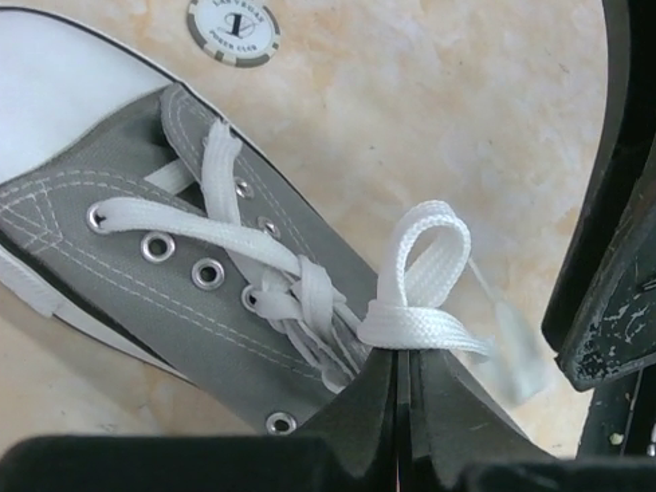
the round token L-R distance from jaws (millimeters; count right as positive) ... -77
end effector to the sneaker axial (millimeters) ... 39
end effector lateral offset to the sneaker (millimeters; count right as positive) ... -84
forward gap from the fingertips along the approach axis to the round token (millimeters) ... 162
